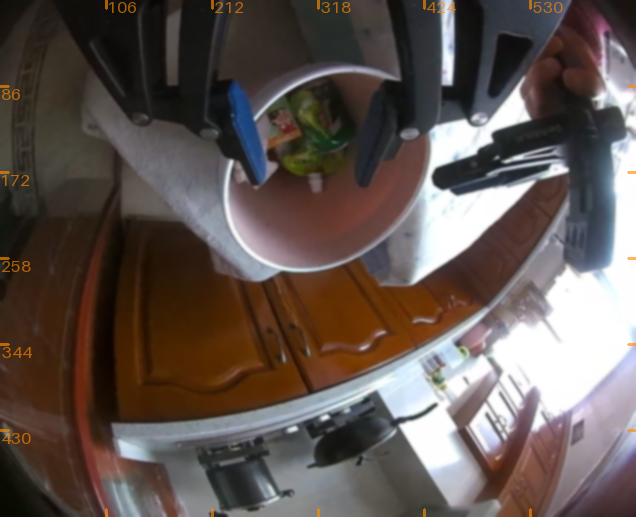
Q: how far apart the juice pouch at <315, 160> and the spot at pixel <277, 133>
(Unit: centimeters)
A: 6.9
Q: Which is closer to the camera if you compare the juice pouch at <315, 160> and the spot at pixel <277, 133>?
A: spot at pixel <277, 133>
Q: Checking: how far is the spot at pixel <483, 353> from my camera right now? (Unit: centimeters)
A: 167.3
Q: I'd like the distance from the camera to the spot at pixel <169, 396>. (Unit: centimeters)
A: 37.4
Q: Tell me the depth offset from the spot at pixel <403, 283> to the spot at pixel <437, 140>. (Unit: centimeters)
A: -27.2
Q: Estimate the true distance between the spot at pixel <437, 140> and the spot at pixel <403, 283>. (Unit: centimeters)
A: 34.7
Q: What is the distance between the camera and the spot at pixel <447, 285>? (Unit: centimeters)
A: 124.2
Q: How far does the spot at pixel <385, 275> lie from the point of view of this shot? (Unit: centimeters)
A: 53.5
